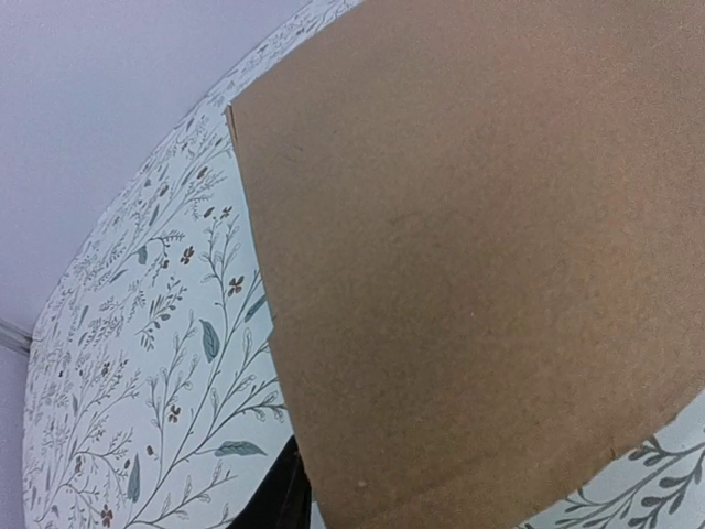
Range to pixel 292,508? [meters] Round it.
0.06 m

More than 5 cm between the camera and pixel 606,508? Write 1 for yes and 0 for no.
1

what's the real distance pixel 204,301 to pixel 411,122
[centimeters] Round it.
17 cm

